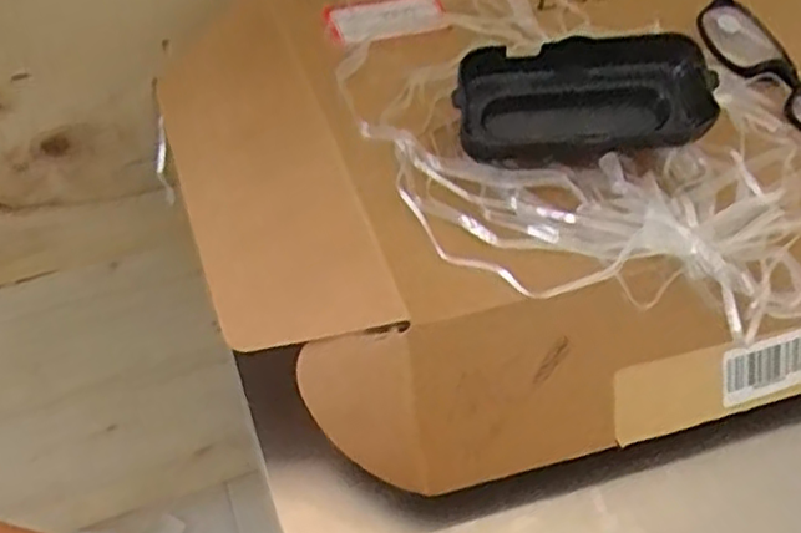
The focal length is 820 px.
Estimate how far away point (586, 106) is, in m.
0.358
